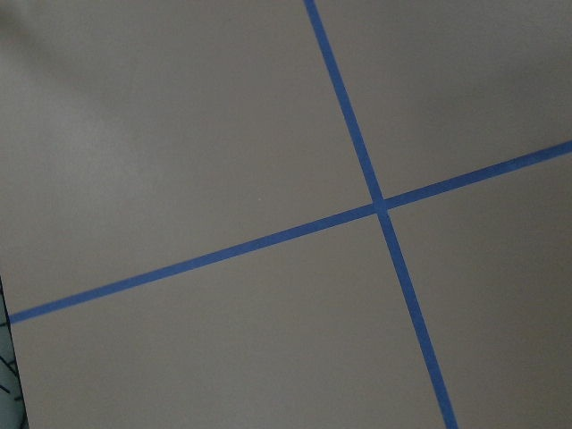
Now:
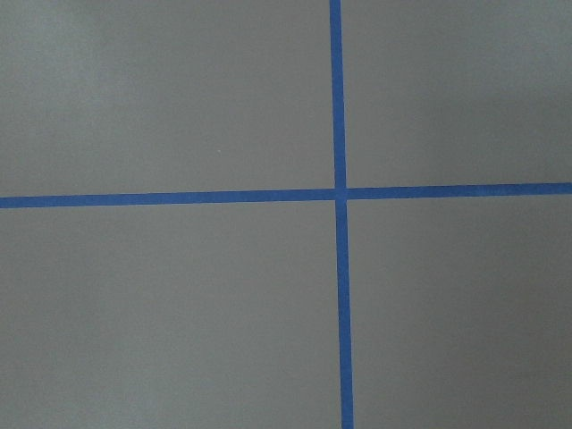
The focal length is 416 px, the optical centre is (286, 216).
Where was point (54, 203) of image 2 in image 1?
[129, 286]
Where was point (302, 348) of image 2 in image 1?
[386, 358]
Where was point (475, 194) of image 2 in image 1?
[506, 170]
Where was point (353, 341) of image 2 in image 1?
[433, 340]
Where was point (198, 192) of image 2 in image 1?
[251, 241]
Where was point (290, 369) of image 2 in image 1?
[381, 381]
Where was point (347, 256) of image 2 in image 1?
[403, 262]
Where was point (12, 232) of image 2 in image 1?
[100, 322]
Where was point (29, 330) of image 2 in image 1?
[136, 405]
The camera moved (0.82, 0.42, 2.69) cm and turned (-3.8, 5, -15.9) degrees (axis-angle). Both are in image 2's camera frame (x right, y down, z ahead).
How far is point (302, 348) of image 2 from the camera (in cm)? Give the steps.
Match in image 1: (386, 358)
Lens distortion: small
Without the rotation = (386, 358) rotated by (3.8, -5, 15.9) degrees = (310, 343)
Disparity in x = 310 − 302 = 8 px, too small to triangulate
Depth by eye ≈ 35.7 cm
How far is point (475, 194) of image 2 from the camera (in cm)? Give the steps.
Match in image 1: (506, 170)
Lens distortion: small
Without the rotation = (506, 170) rotated by (3.8, -5, 15.9) degrees = (470, 200)
Disparity in y = 200 − 194 = 6 px, too small to triangulate
Depth by eye ≈ 35.7 cm
